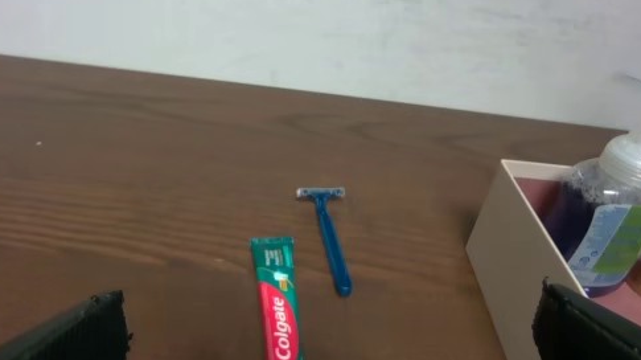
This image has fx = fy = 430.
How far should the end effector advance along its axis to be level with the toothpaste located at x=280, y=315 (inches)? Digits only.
5.0
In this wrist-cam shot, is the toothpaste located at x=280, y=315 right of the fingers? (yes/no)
no
